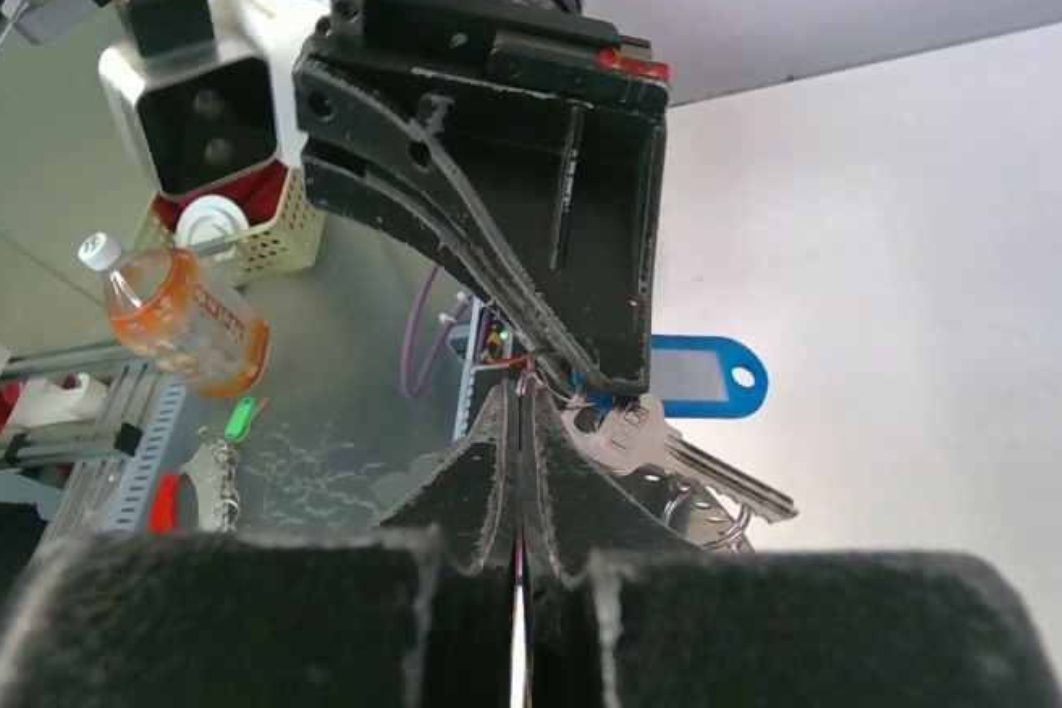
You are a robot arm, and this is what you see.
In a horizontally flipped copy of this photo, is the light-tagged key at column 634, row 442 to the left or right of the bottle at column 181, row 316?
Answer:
Left.
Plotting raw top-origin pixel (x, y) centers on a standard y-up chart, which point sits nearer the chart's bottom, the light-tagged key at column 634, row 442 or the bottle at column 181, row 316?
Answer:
The bottle.
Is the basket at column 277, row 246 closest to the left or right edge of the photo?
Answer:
Left.
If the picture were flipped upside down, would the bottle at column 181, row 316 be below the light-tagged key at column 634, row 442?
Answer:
Yes.
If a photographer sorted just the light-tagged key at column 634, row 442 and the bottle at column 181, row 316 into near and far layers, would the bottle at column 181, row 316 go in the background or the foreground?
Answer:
The background.
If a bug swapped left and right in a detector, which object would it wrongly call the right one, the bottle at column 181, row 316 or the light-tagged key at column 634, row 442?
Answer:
The bottle.
